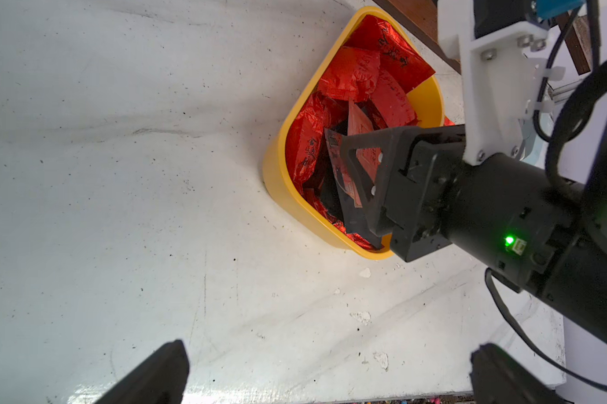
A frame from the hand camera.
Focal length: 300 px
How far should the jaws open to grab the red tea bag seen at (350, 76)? 5.3 cm
